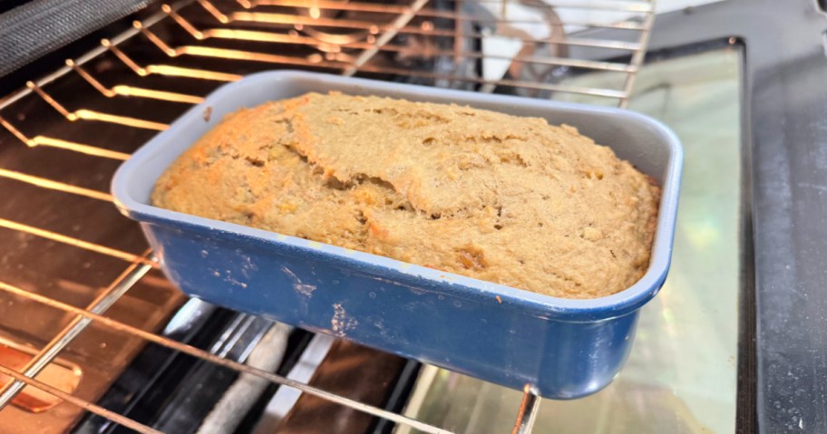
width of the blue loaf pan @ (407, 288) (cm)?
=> 11.4 cm.
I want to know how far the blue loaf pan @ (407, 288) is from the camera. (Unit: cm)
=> 31.2 cm.
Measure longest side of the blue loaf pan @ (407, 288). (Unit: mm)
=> 235 mm.
